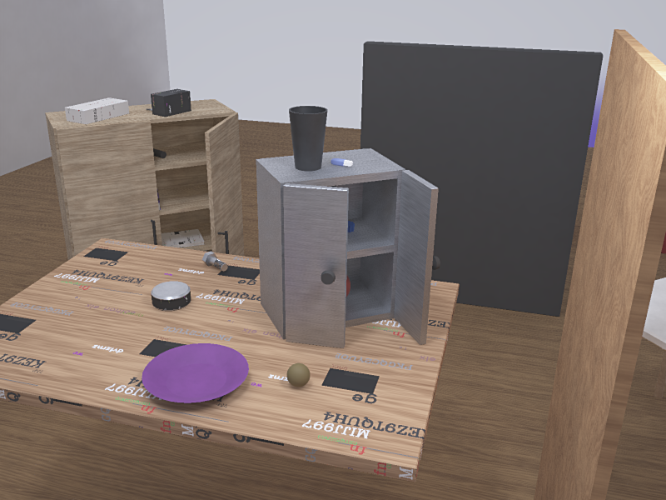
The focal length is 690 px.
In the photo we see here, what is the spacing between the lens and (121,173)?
235.9 cm

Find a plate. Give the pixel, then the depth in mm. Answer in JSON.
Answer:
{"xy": [195, 372], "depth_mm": 1275}

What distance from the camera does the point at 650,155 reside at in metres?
0.850

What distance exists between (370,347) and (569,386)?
407 mm

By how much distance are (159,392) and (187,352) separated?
0.130m

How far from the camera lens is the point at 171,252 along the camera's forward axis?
1781 mm

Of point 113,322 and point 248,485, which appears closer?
point 113,322

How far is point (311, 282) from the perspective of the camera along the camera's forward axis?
1318 mm

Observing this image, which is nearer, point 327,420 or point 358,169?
point 327,420

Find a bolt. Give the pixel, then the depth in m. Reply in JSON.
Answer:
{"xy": [214, 261], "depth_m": 1.684}

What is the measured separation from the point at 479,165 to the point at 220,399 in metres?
1.801

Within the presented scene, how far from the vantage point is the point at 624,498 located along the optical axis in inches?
75.85

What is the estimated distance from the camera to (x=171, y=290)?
1.511 meters

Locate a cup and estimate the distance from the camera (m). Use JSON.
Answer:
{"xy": [308, 136], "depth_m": 1.296}

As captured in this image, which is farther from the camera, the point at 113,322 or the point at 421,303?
the point at 113,322

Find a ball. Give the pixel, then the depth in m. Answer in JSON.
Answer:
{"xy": [298, 375], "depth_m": 1.221}

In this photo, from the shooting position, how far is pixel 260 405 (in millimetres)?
1194

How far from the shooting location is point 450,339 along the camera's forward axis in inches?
106.32

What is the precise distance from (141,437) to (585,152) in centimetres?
187.7

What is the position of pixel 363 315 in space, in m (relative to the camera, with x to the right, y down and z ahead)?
(0.065, 0.139, 1.458)

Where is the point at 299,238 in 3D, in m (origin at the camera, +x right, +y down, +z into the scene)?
(-0.063, -0.021, 1.287)
